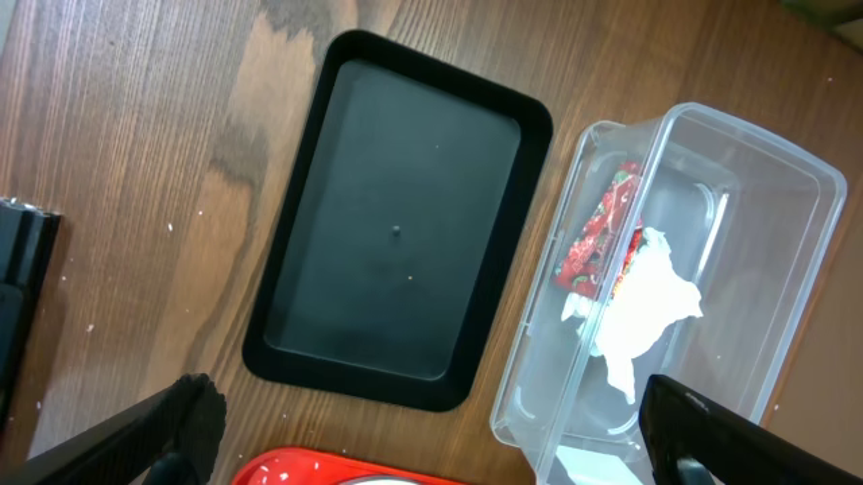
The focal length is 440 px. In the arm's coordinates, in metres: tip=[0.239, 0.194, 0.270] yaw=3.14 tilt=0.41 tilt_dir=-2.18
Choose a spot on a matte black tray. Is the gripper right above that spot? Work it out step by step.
Matte black tray: at (393, 229)
Spot straight below the gripper: (349, 242)
Error right in the image ~ 0.037 m
Error up in the image ~ 0.010 m
Image right, in the arm's axes = (cos(yaw), sin(yaw)) = (cos(3.14), sin(3.14)) = (-1.000, 0.002)
Image up, in the arm's axes = (-sin(yaw), cos(yaw)) = (-0.002, -1.000)
Move = error right * image right + error up * image up = 0.037 * (-1.000, 0.002) + 0.010 * (-0.002, -1.000) = (-0.037, -0.010) m
Goal = tip + move = (0.239, 0.194) + (-0.037, -0.010) = (0.202, 0.184) m
Distance to move = sqrt((-0.037)**2 + (-0.010)**2) = 0.038 m
Lined up (within 0.02 m)? 0.038 >= 0.02, so no
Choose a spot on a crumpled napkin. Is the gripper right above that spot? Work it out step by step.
Crumpled napkin: at (647, 303)
Spot straight below the gripper: (349, 242)
Error right in the image ~ 0.275 m
Error up in the image ~ -0.060 m
Image right, in the arm's axes = (cos(yaw), sin(yaw)) = (cos(3.14), sin(3.14)) = (-1.000, 0.002)
Image up, in the arm's axes = (-sin(yaw), cos(yaw)) = (-0.002, -1.000)
Move = error right * image right + error up * image up = 0.275 * (-1.000, 0.002) + (-0.060) * (-0.002, -1.000) = (-0.275, 0.061) m
Goal = tip + move = (0.239, 0.194) + (-0.275, 0.061) = (-0.036, 0.255) m
Distance to move = sqrt((-0.275)**2 + 0.061**2) = 0.282 m
Lined up (within 0.02 m)? 0.282 >= 0.02, so no
